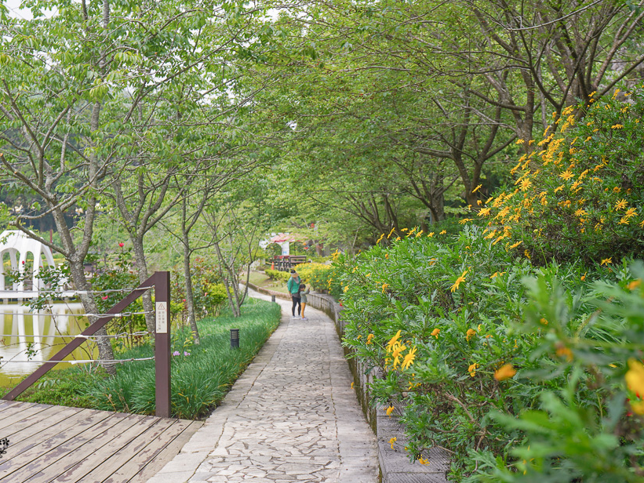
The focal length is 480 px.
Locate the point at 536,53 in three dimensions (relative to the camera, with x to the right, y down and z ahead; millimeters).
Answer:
(3406, -2993, 7780)

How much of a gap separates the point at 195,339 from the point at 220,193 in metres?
3.96

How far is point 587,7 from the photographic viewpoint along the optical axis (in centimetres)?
443

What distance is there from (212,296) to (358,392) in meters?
10.4

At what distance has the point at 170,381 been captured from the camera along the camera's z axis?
5.45 m

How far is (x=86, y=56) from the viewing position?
19.1 ft

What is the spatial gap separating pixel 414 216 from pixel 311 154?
8583mm

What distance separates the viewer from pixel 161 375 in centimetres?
527

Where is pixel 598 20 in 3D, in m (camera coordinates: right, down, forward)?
(3.12, -2.50, 5.54)

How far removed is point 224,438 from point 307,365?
3709 millimetres

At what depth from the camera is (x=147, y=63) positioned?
19.8ft

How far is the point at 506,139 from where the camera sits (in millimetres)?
11135

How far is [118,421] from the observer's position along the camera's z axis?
510cm

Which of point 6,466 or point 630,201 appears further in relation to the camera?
point 6,466

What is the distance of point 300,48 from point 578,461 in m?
6.85

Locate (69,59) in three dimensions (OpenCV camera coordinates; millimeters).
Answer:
(-2849, -2047, 5362)

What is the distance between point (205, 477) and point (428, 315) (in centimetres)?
228

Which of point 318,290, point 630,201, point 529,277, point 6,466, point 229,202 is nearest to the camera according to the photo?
point 529,277

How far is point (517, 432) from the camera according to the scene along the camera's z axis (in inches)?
70.2

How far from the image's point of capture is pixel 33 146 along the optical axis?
7234 mm

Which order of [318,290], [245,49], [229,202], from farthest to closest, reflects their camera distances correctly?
[318,290]
[229,202]
[245,49]

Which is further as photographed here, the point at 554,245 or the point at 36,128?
the point at 36,128
